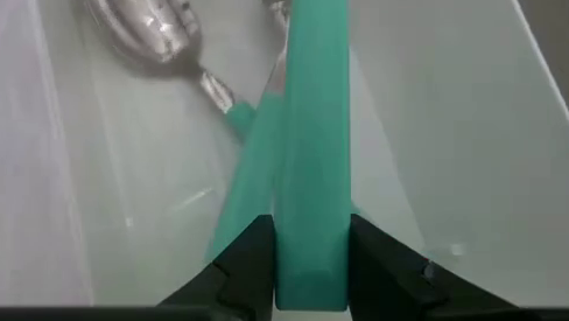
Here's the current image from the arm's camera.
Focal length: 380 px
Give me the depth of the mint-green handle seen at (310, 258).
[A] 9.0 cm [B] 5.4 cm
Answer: A
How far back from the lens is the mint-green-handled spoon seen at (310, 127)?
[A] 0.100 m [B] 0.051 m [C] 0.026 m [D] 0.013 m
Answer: A
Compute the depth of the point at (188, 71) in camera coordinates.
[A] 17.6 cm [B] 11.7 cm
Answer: A
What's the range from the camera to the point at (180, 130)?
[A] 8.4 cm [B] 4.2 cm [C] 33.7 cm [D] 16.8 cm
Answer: D
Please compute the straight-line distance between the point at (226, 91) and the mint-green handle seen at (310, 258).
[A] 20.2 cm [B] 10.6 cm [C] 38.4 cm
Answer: B
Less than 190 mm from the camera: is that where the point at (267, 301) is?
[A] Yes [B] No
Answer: A
